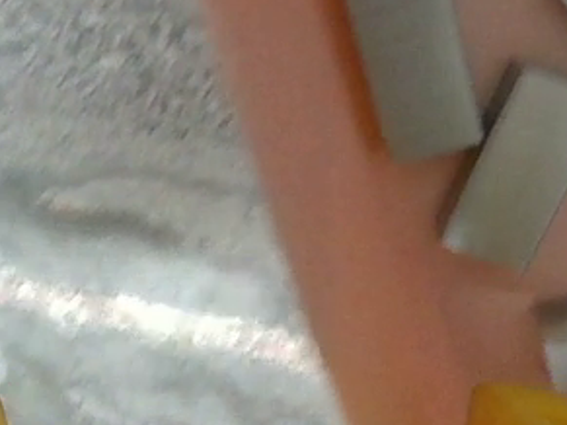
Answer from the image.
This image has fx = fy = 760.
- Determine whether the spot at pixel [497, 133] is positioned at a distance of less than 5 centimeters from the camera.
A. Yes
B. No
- B
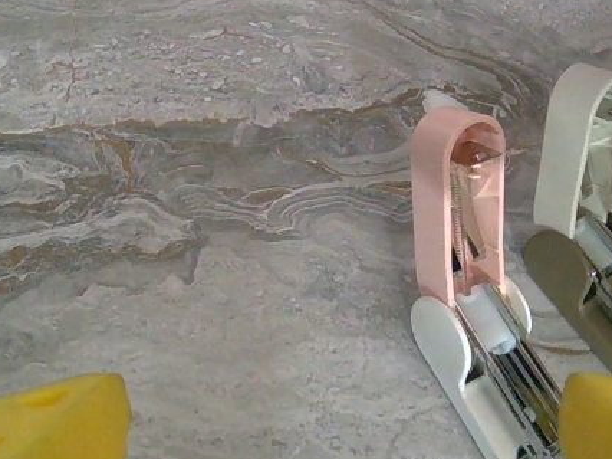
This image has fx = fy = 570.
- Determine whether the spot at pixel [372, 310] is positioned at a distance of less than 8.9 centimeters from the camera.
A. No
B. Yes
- A
